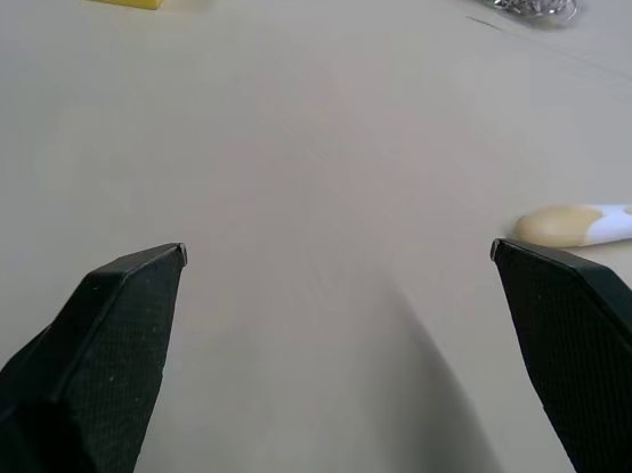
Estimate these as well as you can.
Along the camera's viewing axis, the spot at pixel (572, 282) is 0.072m out.
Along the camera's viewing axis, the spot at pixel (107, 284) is 0.071m out.
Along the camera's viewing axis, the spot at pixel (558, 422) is 0.075m out.
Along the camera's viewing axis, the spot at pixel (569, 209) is 0.176m out.
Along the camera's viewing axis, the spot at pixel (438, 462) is 0.107m out.
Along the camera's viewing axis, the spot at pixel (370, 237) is 0.163m out.
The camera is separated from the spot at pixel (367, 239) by 0.162m.
